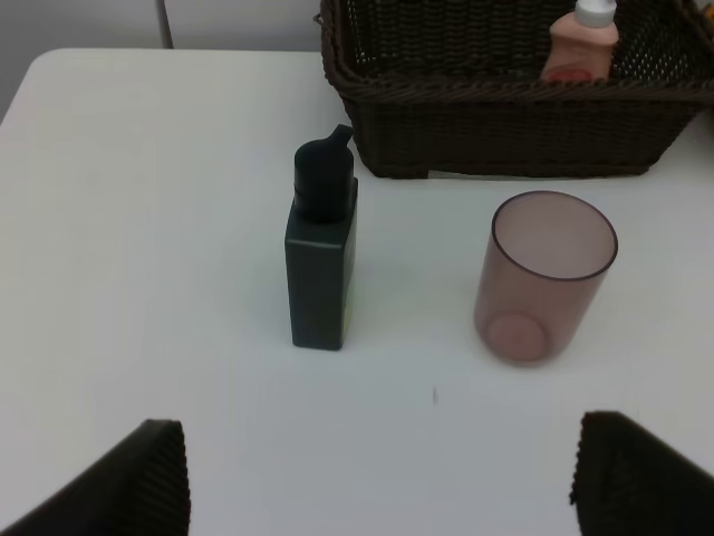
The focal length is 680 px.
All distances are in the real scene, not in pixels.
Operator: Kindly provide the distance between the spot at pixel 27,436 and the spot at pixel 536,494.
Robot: Approximately 0.294 m.
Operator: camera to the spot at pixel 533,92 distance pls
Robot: Approximately 0.460 m.
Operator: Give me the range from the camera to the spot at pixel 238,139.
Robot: Approximately 0.579 m.
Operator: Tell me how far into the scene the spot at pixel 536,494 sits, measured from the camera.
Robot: Approximately 0.383 m.
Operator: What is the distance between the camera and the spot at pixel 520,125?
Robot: Approximately 0.496 m.
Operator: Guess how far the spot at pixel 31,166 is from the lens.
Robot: Approximately 0.550 m.
